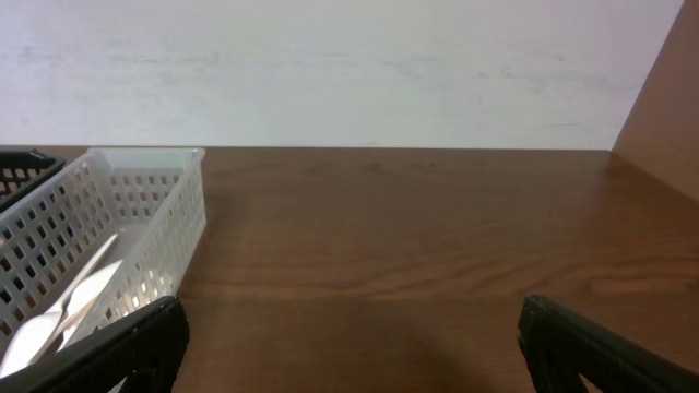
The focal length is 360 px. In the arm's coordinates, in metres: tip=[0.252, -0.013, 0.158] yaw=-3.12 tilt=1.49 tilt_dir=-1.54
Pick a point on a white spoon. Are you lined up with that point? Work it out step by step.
White spoon: pixel (35, 332)
Spot straight below the gripper: below the image
Error right in the image ~ -0.236 m
Error up in the image ~ 0.114 m
Image right, in the arm's axes = (cos(yaw), sin(yaw)) = (cos(-3.12), sin(-3.12)) = (-1.000, -0.022)
Image up, in the arm's axes = (-sin(yaw), cos(yaw)) = (0.022, -1.000)
Move = error right * image right + error up * image up = -0.236 * (-1.000, -0.022) + 0.114 * (0.022, -1.000) = (0.239, -0.109) m
Goal = tip + move = (0.252, -0.013) + (0.239, -0.109) = (0.491, -0.122) m
Distance to move = sqrt(0.239**2 + (-0.109)**2) = 0.263 m
Lined up (within 0.02 m)? 0.263 >= 0.02, so no
